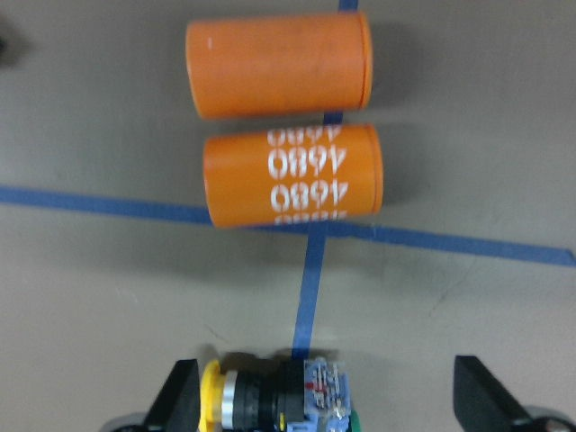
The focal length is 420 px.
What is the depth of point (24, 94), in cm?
20.6
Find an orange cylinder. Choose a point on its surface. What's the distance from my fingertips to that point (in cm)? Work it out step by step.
Where the fingertips would meet: at (322, 367), depth ≈ 16.0 cm
Orange cylinder: at (273, 65), depth ≈ 17.0 cm
Forward = object depth - fingertip depth = 17.0 - 16.0 = 1.0 cm
Right of the fingertips ≈ -1.9 cm
Down from the fingertips ≈ -12.0 cm
Straight-line distance = sqrt(forward^2 + right^2 + down^2) = sqrt(1.0^2 + (-1.9)^2 + (-12.0)^2) = 12.2 cm
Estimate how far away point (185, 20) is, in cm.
19.9
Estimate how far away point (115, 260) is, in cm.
22.3
